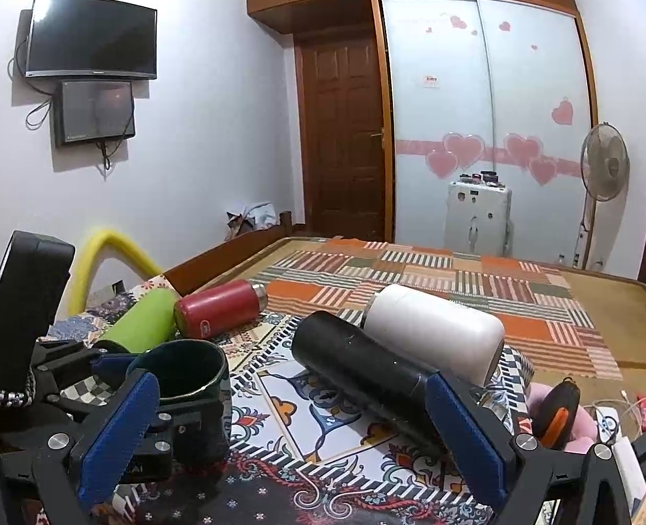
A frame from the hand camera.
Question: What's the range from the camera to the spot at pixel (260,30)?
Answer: 2.17 metres from the camera.

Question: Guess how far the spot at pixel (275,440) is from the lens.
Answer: The depth is 0.23 metres.

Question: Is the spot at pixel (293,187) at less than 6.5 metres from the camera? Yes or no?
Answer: yes

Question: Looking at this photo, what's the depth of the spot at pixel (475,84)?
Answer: I'd estimate 1.70 metres.

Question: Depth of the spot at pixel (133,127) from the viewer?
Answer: The camera is 1.19 metres from the spot at pixel (133,127).

